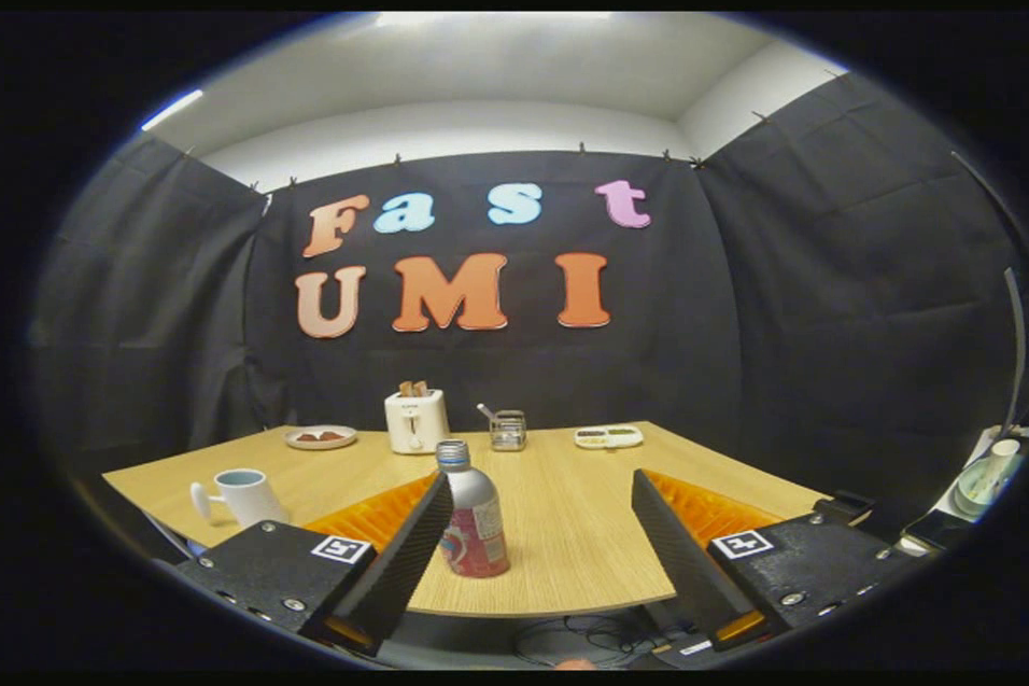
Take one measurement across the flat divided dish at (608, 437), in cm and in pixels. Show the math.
True span ≈ 16.8 cm
Edge pixels: (573, 437), (643, 437)
Apparent span = 643 - 573 = 70 px
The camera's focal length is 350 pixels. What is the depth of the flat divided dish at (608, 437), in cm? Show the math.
Depth = focal length × true span / apparent span = 350 × 16.8 / 70 = 84.0 cm
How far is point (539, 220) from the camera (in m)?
1.006
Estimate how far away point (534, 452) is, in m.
0.769
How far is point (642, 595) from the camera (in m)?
0.239
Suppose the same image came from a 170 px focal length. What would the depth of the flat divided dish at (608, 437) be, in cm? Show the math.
Depth = focal length × true span / apparent span = 170 × 16.8 / 70 = 40.8 cm
